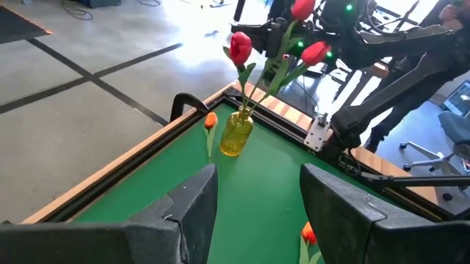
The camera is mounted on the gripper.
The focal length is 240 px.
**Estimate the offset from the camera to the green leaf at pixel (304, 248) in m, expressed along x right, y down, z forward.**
(0.132, 0.224, 0.465)

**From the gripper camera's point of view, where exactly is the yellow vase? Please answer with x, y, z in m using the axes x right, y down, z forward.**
(0.004, -0.016, 0.552)

